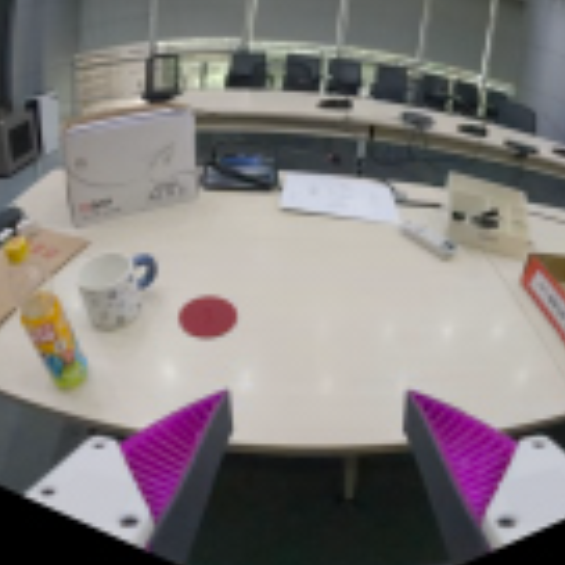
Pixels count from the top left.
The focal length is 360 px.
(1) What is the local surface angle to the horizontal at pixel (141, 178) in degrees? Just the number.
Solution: 88
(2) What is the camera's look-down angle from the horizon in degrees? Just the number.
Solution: 37
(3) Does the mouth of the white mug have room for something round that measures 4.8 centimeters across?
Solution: Yes.
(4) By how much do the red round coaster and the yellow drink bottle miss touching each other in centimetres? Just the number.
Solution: 16.0
